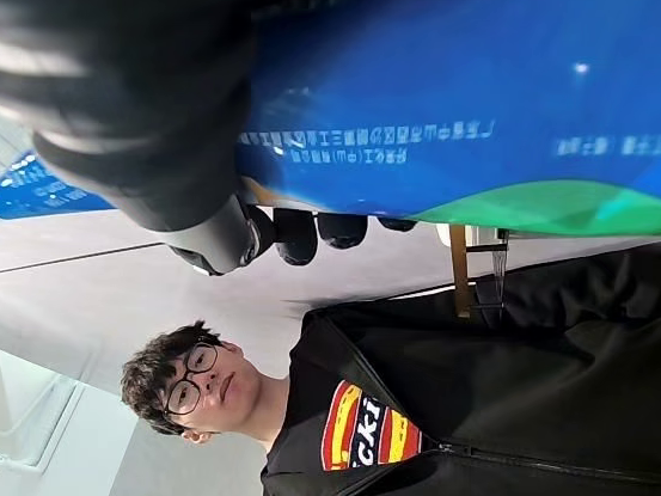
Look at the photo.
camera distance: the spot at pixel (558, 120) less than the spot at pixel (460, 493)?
Yes
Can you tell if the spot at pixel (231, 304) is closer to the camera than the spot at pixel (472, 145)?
No
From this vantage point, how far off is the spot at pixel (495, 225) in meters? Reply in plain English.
About 0.093 meters.
